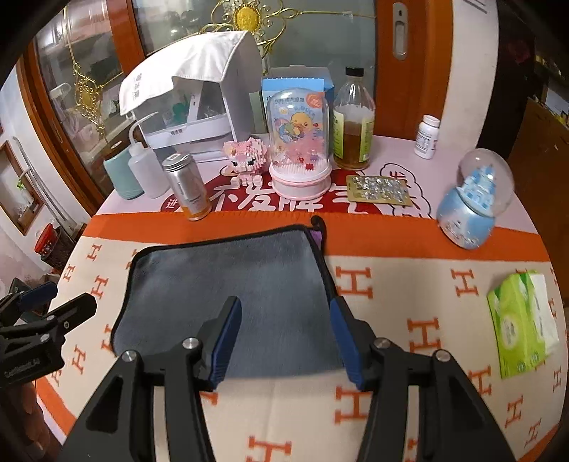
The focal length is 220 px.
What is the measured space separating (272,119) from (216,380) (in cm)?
31.4

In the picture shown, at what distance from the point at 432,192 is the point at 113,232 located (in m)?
0.663

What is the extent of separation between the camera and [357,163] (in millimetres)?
375

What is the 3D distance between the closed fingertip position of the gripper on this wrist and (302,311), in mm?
106

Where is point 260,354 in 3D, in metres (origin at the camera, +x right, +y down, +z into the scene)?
(-0.026, 0.111, 0.199)

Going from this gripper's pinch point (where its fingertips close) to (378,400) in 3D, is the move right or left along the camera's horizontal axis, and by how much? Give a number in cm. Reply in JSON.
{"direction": "right", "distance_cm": 2.6}

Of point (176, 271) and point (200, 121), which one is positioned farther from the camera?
point (200, 121)

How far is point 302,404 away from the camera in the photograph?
18.1 cm

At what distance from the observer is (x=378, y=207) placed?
330 millimetres

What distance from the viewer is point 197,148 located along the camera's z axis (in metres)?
0.458

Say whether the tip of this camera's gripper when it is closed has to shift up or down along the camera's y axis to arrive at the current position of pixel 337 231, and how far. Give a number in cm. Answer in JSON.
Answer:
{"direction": "up", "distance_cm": 5.5}

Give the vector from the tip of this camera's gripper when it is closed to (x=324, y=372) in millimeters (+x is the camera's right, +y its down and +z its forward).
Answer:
(40, 98, 70)

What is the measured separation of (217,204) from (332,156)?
0.252m

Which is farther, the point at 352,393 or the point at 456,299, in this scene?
the point at 456,299

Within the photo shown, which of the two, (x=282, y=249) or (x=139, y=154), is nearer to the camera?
(x=282, y=249)

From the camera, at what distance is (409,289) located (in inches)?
9.54

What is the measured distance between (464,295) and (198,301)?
14.10 inches

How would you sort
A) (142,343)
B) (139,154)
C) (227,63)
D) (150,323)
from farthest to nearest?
1. (139,154)
2. (227,63)
3. (150,323)
4. (142,343)

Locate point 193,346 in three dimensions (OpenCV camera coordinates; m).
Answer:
(-0.035, 0.039, 0.071)

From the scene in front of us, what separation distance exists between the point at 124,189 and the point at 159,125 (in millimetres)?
171

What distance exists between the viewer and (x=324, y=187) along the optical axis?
35.0 cm

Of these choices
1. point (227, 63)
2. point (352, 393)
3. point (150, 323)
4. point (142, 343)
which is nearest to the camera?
point (352, 393)

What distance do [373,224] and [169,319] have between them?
315 mm

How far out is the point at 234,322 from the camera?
3.87 inches

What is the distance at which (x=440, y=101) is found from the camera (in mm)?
356

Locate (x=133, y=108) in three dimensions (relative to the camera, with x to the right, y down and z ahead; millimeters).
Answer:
(-322, -288, 309)

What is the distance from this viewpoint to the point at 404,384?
0.168 ft
